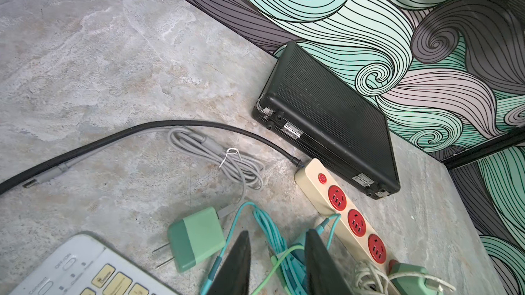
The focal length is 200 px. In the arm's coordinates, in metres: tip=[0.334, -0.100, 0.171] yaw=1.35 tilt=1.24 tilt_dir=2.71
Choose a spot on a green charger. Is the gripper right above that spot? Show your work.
Green charger: at (195, 233)
Spot straight below the gripper: (193, 273)
Error right in the image ≈ -0.011 m
Error up in the image ≈ 0.028 m
Image right, in the arm's axes = (cos(yaw), sin(yaw)) = (cos(1.35), sin(1.35)) = (0.219, 0.976)
Image up, in the arm's axes = (-sin(yaw), cos(yaw)) = (-0.976, 0.219)
Move = error right · image right + error up · image up = -0.011 · (0.219, 0.976) + 0.028 · (-0.976, 0.219) = (-0.030, -0.005) m
New position = tip + move = (0.334, -0.100) + (-0.030, -0.005) = (0.304, -0.105) m
Length of the move = √((-0.030)² + (-0.005)²) = 0.030 m
Lined up (within 0.02 m)? 0.030 ≥ 0.02, so no
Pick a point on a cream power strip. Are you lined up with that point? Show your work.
Cream power strip: at (357, 235)
Spot straight below the gripper: (193, 273)
Error right in the image ≈ 0.218 m
Error up in the image ≈ 0.052 m
Image right, in the arm's axes = (cos(yaw), sin(yaw)) = (cos(1.35), sin(1.35)) = (0.219, 0.976)
Image up, in the arm's axes = (-sin(yaw), cos(yaw)) = (-0.976, 0.219)
Move = error right · image right + error up · image up = 0.218 · (0.219, 0.976) + 0.052 · (-0.976, 0.219) = (-0.003, 0.224) m
New position = tip + move = (0.334, -0.100) + (-0.003, 0.224) = (0.331, 0.124) m
Length of the move = √((-0.003)² + 0.224²) = 0.224 m
Lined up (within 0.02 m)? 0.224 ≥ 0.02, so no
